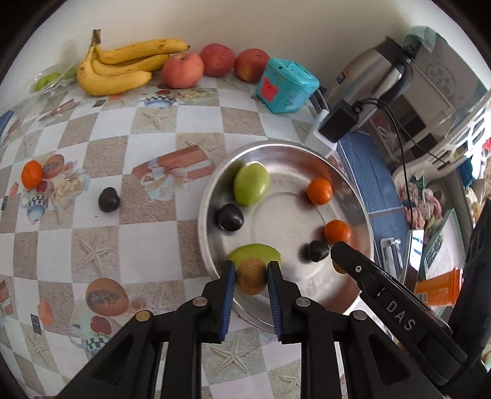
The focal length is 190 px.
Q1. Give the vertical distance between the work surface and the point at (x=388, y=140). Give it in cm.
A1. 1.5 centimeters

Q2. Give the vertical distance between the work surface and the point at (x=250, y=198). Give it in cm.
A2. 2.5 centimeters

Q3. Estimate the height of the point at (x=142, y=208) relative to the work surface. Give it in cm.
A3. 0.0 centimeters

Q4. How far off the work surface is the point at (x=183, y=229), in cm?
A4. 0.0 centimeters

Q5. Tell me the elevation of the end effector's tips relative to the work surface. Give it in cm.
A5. 6.2 centimeters

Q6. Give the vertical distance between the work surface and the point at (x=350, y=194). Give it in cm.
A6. 2.6 centimeters

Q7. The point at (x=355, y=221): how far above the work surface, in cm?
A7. 1.9 centimeters

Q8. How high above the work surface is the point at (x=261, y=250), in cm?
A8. 3.4 centimeters

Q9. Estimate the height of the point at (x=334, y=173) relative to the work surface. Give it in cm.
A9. 2.8 centimeters

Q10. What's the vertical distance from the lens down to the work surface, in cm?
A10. 19.0 centimeters

